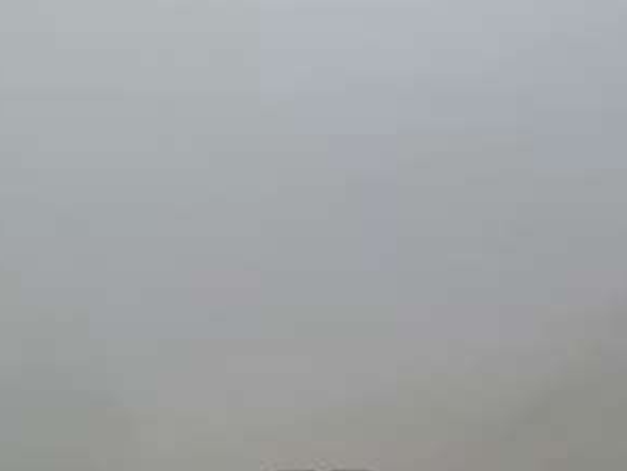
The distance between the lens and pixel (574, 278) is fifty-one centimetres.
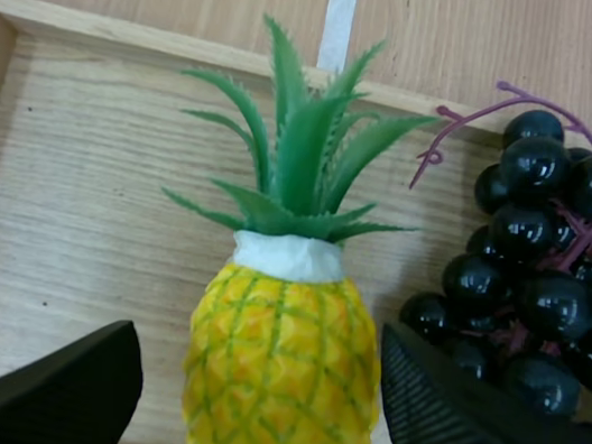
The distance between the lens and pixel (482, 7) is twenty centimetres.
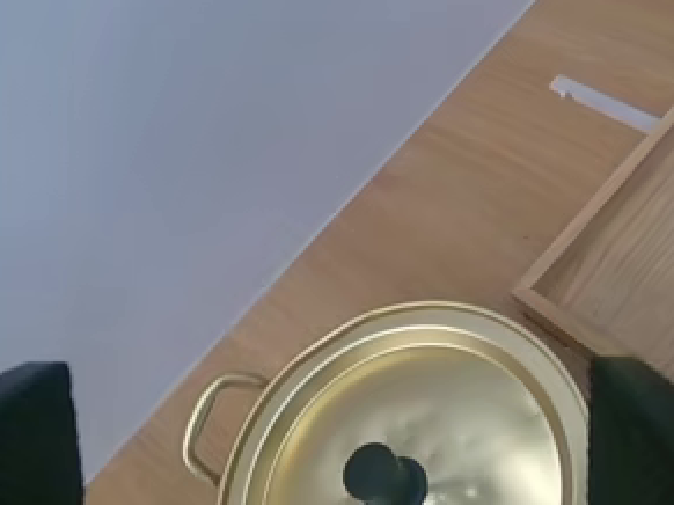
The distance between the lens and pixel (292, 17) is forty-eight centimetres.
